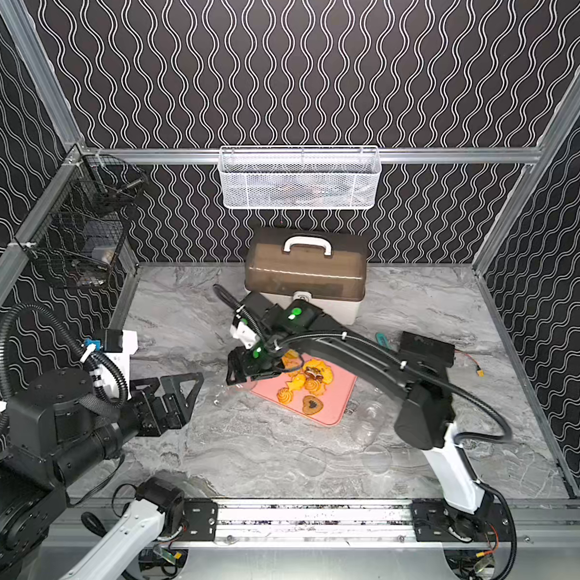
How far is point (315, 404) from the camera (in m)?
0.91
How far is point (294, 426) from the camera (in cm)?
88.6
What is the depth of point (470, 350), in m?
1.02
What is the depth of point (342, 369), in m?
0.57
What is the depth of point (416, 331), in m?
1.06
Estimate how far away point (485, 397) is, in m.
0.93
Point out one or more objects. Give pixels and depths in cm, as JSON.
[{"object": "brown heart cookie", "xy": [310, 404], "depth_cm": 90.9}]
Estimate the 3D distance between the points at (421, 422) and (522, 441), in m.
0.55
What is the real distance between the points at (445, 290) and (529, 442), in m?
0.48
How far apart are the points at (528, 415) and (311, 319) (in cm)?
68.2
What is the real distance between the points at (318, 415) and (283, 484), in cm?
17.7
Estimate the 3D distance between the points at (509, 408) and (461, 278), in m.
0.44
